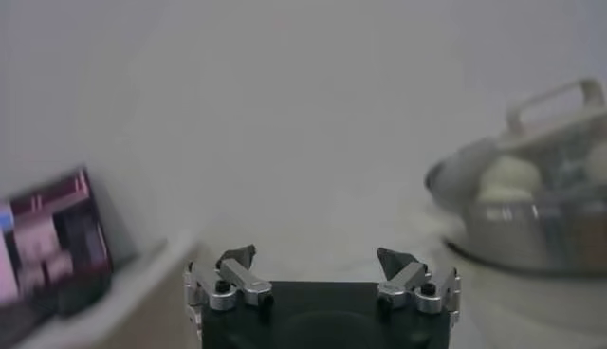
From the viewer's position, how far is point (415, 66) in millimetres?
466

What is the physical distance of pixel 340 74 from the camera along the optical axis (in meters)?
0.465

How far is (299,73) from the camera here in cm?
46.6
